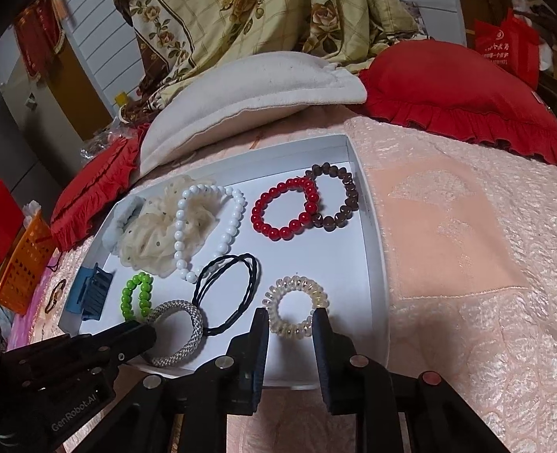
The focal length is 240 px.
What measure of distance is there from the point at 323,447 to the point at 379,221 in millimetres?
157

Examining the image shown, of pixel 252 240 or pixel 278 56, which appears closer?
pixel 252 240

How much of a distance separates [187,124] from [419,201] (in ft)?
1.072

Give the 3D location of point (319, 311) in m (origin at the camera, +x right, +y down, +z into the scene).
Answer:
(0.020, 0.041, 0.111)

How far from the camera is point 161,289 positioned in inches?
7.74

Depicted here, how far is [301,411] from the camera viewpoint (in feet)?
0.335

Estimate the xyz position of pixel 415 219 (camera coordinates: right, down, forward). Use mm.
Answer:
(102, -8, 159)

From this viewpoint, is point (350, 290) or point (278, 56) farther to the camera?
point (278, 56)

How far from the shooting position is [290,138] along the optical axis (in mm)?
314

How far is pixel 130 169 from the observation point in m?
0.357

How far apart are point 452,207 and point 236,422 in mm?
215

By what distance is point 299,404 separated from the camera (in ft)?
0.345

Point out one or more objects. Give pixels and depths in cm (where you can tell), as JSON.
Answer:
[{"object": "pink bedspread", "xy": [478, 290], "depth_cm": 10.8}, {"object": "coil tie", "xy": [294, 307]}]

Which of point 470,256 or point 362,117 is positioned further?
point 362,117

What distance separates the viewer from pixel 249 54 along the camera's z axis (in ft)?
1.935

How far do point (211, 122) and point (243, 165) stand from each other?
111 millimetres

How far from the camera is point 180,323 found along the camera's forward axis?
0.539 ft

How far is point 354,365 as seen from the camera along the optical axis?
6.8 centimetres
